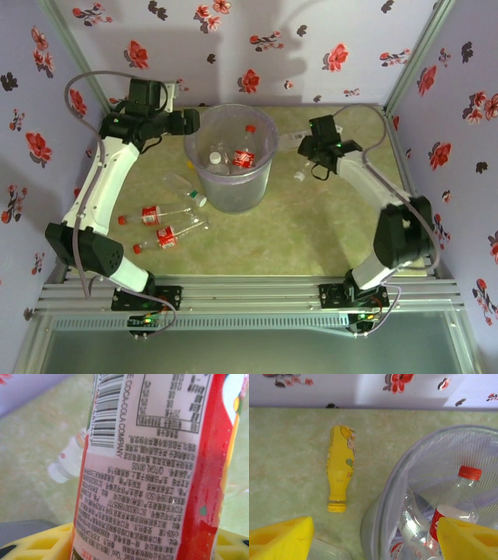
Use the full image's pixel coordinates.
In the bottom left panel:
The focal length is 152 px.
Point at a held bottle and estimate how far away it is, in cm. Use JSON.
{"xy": [155, 471], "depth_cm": 4.9}
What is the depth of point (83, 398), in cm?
33.0
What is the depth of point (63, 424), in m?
0.33
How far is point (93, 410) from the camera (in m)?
0.06
